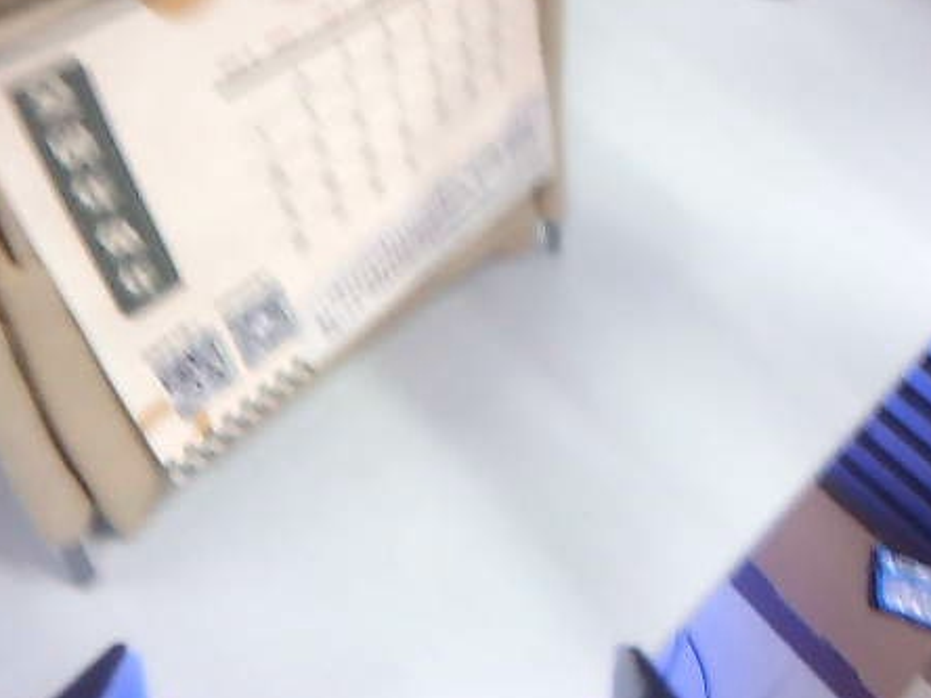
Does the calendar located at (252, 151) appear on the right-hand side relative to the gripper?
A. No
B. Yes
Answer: A
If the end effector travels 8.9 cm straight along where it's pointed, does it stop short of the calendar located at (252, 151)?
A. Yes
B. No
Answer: A
